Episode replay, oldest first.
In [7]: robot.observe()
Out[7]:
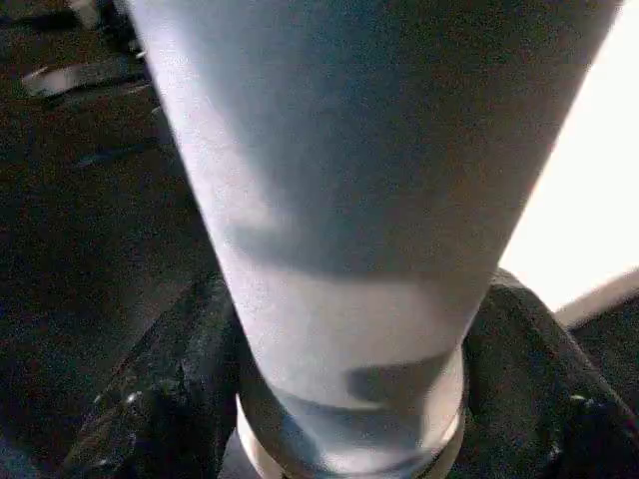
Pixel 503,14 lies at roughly 33 millimetres from the camera.
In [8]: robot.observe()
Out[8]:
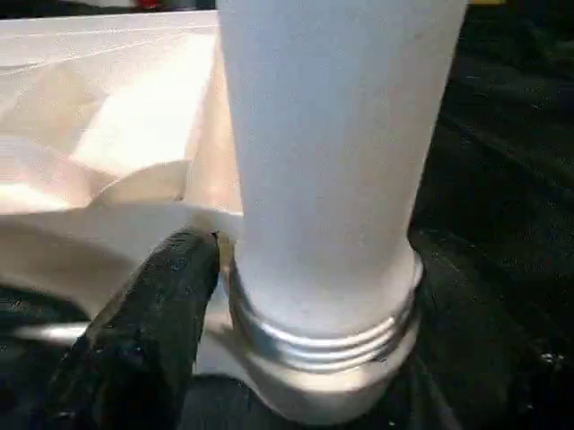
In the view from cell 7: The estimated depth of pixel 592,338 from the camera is 155 millimetres.
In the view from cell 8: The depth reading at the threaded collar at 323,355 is 83 millimetres.
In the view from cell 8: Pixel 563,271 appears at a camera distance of 176 millimetres.
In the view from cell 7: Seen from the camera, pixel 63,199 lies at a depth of 214 millimetres.
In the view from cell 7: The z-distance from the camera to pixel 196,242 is 195 millimetres.
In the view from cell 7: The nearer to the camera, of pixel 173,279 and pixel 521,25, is pixel 521,25.
